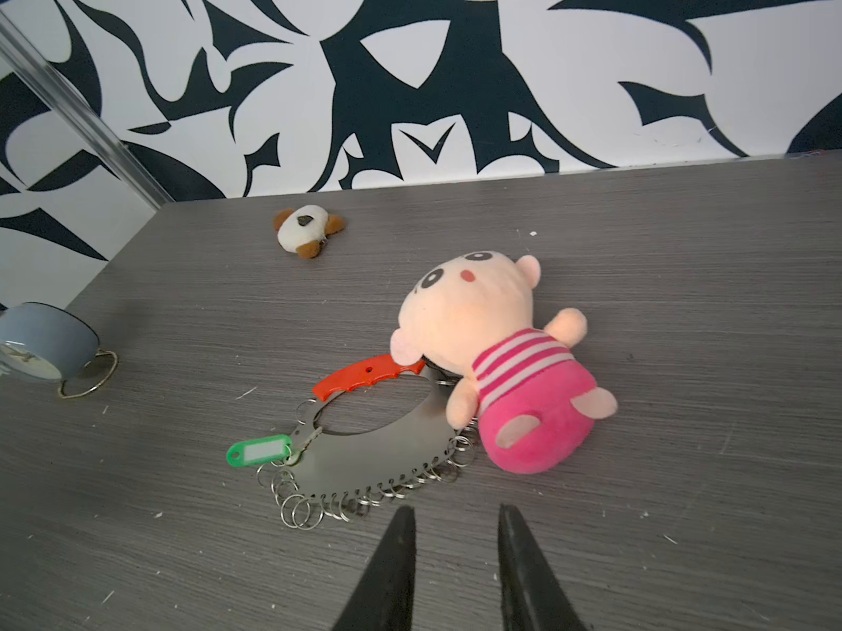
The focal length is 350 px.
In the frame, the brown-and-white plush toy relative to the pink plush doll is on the left.
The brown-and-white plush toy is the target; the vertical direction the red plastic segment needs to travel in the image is up.
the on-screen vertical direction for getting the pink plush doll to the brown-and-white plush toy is up
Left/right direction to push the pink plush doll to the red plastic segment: left.
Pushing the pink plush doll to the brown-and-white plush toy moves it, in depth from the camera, farther
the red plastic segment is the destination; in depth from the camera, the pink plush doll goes farther
